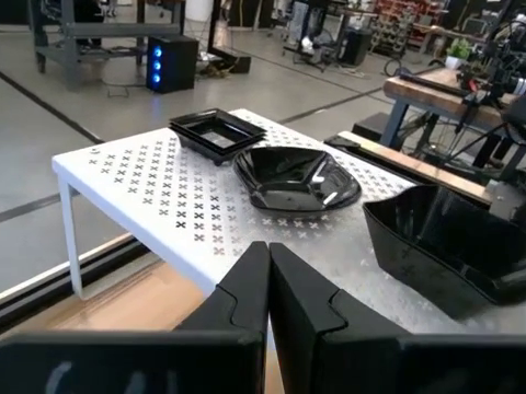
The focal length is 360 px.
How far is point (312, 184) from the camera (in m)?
0.255
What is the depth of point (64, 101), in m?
3.001
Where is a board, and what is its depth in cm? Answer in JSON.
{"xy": [424, 170], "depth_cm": 73.9}
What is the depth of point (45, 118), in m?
2.684
